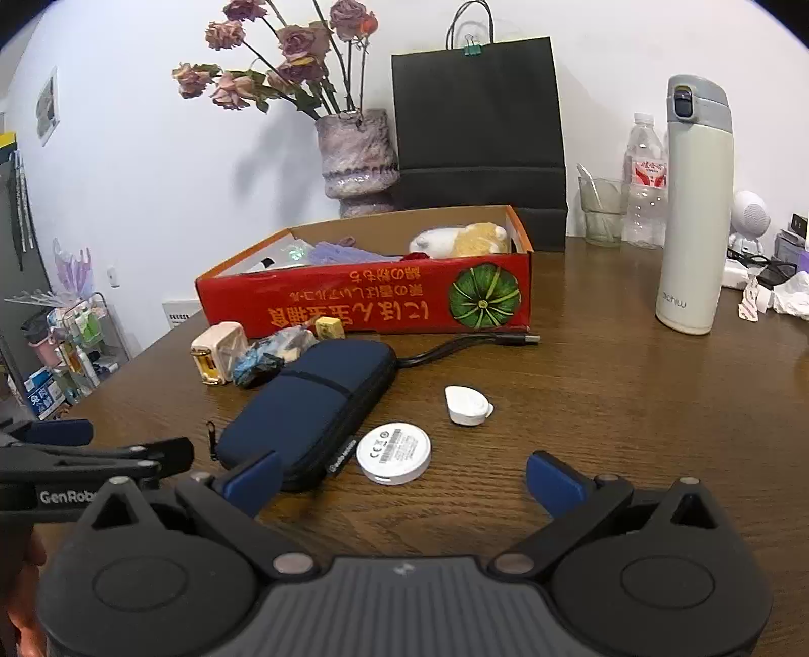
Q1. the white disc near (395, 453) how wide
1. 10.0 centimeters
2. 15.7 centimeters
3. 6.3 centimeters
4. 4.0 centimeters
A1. 4. 4.0 centimeters

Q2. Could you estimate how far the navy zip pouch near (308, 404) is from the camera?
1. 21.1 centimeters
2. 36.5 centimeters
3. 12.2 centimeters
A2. 1. 21.1 centimeters

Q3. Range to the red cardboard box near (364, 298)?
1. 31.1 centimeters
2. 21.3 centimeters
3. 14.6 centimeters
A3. 1. 31.1 centimeters

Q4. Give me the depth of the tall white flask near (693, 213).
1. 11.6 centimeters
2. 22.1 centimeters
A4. 2. 22.1 centimeters

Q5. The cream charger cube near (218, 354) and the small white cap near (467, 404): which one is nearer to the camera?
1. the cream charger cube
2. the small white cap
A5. 2. the small white cap

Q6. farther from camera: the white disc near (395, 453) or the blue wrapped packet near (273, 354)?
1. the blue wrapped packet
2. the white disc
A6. 1. the blue wrapped packet

